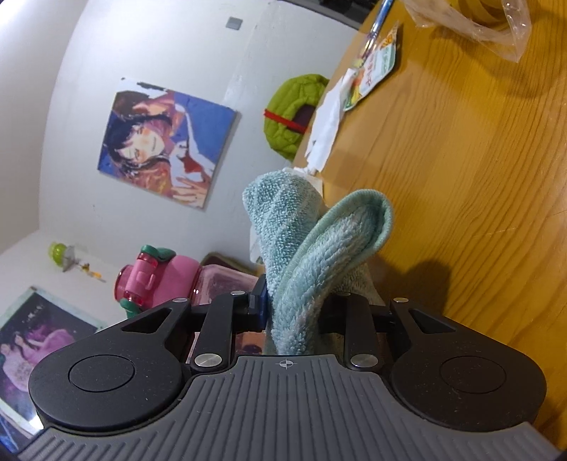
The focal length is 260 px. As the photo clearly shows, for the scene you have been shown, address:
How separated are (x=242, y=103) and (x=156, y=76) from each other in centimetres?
63.1

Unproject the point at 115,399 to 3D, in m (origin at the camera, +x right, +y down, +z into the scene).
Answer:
(-0.039, 0.038, 0.039)

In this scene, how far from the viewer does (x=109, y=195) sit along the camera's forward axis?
5.242 feet

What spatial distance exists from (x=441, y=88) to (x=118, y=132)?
190.1cm

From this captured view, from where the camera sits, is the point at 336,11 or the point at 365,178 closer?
the point at 365,178

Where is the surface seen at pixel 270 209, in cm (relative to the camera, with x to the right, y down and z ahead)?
(-0.9, -0.7, 12.2)

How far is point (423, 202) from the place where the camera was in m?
0.168

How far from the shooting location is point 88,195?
157.7 centimetres

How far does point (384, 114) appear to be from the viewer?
0.883 feet

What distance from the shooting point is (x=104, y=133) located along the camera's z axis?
4.722ft

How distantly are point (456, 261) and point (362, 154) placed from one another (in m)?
0.209

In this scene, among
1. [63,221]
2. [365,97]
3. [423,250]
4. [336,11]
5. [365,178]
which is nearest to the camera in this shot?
[423,250]

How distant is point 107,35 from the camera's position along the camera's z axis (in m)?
1.169

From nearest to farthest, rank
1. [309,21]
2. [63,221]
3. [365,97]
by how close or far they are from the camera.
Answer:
[365,97] < [309,21] < [63,221]

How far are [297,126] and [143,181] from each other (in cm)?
109.0

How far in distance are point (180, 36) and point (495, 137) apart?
1850 mm

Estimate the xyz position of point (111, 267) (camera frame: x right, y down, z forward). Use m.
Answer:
(-1.425, 0.334, 1.742)

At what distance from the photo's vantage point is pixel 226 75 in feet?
4.621

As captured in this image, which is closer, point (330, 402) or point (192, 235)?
point (330, 402)

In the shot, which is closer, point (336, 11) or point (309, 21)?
point (309, 21)

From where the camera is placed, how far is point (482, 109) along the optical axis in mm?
124

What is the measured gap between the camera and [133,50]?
1260mm

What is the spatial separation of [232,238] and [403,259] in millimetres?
1697
